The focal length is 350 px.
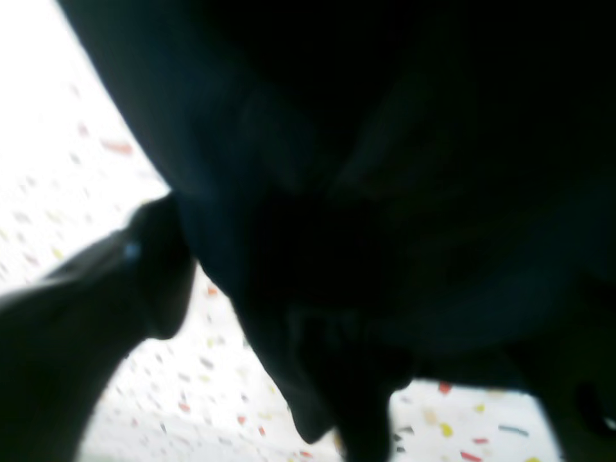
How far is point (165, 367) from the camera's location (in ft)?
0.921

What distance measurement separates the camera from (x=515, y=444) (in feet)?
0.624

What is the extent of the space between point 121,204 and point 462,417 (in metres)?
0.234

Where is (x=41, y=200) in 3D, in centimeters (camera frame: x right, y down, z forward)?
(-17.3, -2.0, 23.0)

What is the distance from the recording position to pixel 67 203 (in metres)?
0.223

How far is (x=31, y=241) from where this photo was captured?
0.858 feet

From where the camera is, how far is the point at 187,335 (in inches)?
9.69

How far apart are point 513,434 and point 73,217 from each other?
0.969 ft

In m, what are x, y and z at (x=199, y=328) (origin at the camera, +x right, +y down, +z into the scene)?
(-0.073, 0.066, 0.237)

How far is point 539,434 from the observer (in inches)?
7.12

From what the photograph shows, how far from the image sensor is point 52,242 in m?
0.253

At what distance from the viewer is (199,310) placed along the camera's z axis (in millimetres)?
226

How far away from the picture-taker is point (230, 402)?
0.893ft

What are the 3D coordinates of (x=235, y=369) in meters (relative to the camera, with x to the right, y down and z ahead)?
(-0.051, 0.098, 0.246)
